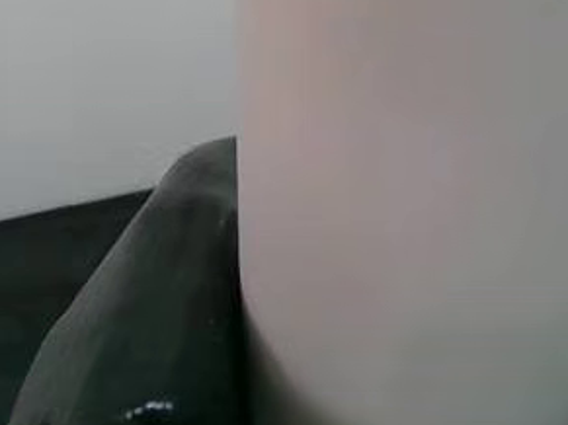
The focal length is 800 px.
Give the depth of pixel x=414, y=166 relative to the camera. 53 millimetres
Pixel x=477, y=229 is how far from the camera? 54 millimetres
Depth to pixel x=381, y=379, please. 61 millimetres
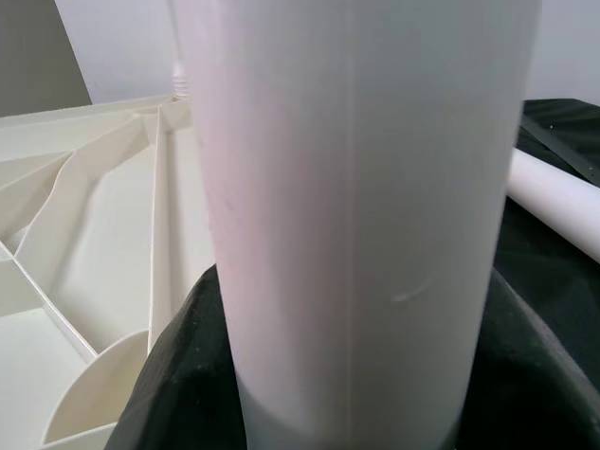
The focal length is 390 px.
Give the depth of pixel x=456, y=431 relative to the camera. 62 millimetres
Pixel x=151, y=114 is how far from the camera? 407 millimetres
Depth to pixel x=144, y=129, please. 401 millimetres
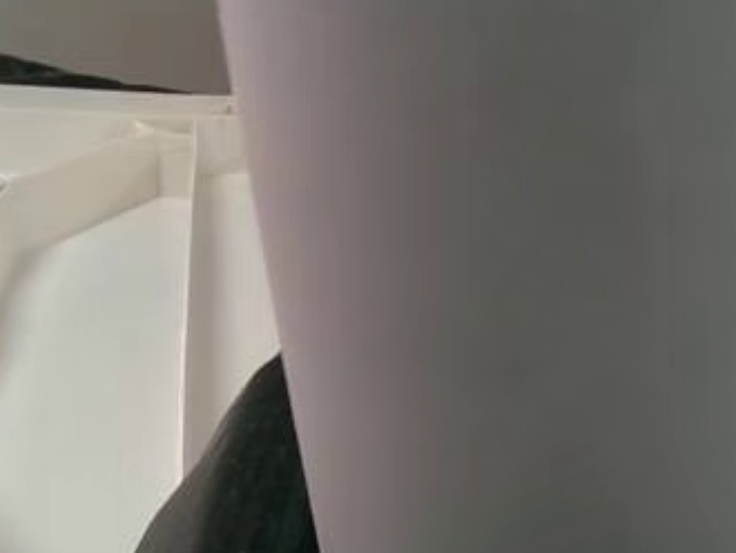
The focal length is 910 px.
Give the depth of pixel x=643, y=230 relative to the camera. 49 millimetres
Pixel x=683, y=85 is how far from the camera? 45 millimetres
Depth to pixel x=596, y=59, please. 45 millimetres
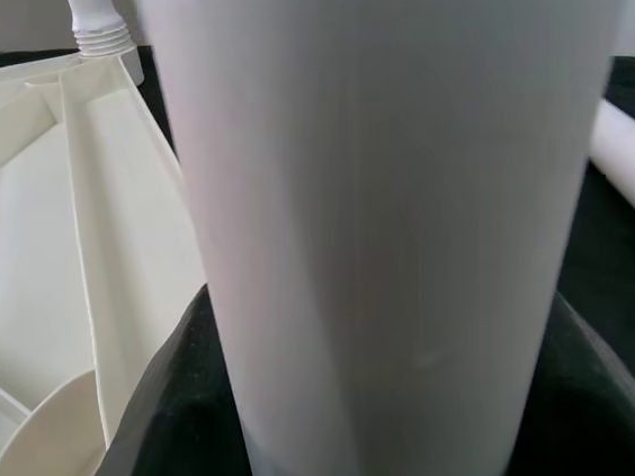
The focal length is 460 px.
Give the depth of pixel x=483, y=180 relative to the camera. 46 millimetres
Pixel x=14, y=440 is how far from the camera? 153 millimetres
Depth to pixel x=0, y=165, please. 370 millimetres
